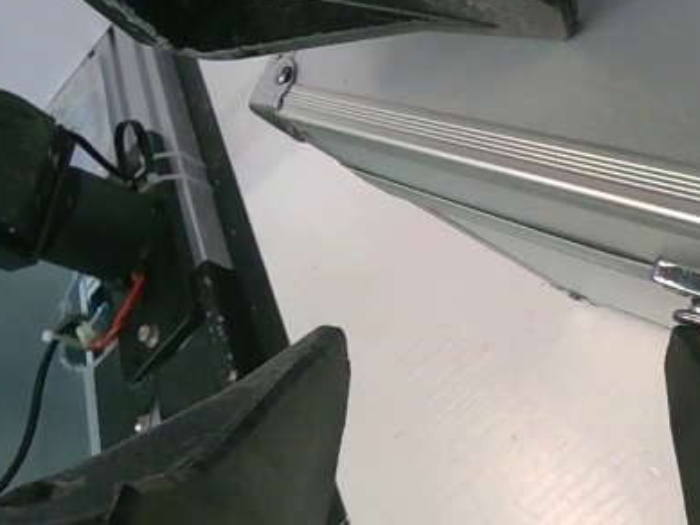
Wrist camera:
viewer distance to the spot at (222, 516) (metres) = 0.089
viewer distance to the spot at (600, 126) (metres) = 0.121
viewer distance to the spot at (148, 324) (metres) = 0.503
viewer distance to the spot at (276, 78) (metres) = 0.187
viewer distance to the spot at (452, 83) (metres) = 0.147
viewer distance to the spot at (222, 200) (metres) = 0.531
